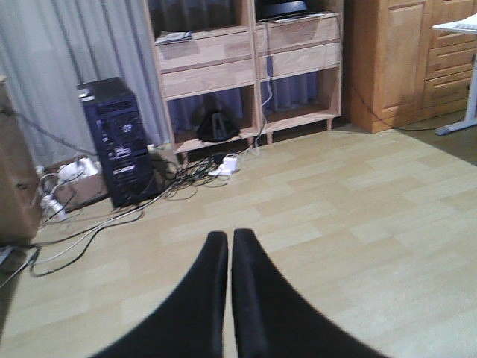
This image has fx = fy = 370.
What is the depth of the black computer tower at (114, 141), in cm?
179.8
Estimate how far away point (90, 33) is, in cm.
228.1
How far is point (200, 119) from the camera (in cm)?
265.9
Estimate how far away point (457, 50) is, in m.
2.431
